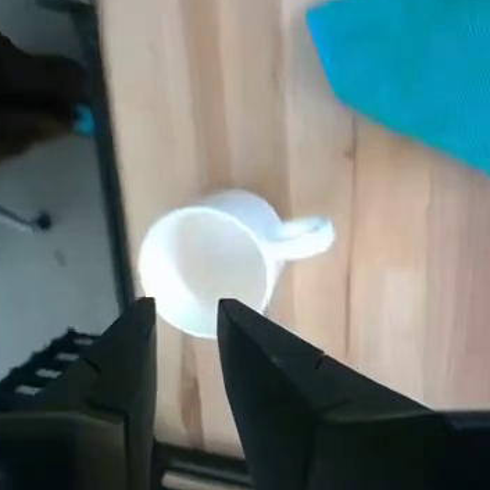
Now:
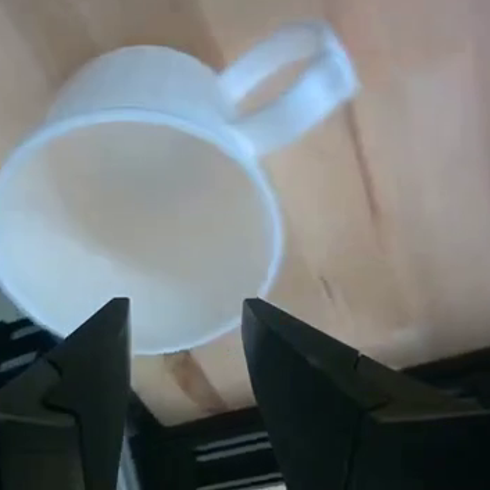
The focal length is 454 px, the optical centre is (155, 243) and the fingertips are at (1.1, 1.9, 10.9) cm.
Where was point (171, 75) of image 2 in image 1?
[258, 211]
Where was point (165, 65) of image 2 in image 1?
[259, 206]
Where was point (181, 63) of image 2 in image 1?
[266, 208]
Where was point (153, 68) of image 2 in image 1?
[252, 205]
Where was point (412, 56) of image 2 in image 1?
[390, 261]
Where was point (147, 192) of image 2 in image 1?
[224, 266]
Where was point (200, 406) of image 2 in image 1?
[187, 434]
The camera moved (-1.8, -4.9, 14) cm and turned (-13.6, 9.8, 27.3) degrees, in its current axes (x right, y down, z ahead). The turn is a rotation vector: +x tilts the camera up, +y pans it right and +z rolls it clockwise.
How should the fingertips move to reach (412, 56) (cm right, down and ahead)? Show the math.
Same point in image 1: (390, 261)
Lens distortion: small
Without the rotation = (390, 261) rotated by (13.6, -9.8, -27.3) degrees = (267, 68)
Disparity in x = 267 − 412 = -145 px
Pixels from centre = 267 − 155 = 112 px
Depth = (focal length × move right − pixels from centre × move ahead) / disparity = (454 × (-1.8) − 112 × 14) / (-145) = (-817.2 − 1568) / (-145) = -2385.2 / (-145) = 16.4 cm
Right of the camera ≈ 9.4 cm
Down from the camera ≈ -6.9 cm
From the fingertips = (right, down, depth) − fingertips = (9.4, -6.9, 16.4) − (1.1, 1.9, 10.9) = (8.3, -8.8, 5.5) cm
Between the fingers? no
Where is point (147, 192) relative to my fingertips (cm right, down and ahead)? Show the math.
Same point in image 1: (224, 266)
Lens distortion: small
Without the rotation = (224, 266) rotated by (13.6, -9.8, -27.3) degrees = (126, 145)
Disparity in y = 145 − 192 = -47 px
Pixels from centre = 145 − 243 = -98 px
Depth = (focal length × move down − pixels from centre × move ahead) / disparity = (454 × (-4.9) − (-98) × 14) / (-47) = (-2224.6 − (-1372)) / (-47) = -852.6 / (-47) = 18.1 cm
Right of the camera = (x − centre x) × depth / focal length = (147 − 155) × 18.1 / 454 = -0.3 cm
Down from the camera = (y − centre y) × depth / focal length = (192 − 243) × 18.1 / 454 = -2.0 cm
From the fingertips = (right, down, depth) − fingertips = (-0.3, -2.0, 18.1) − (1.1, 1.9, 10.9) = (-1.4, -3.9, 7.2) cm
Between the fingers? no
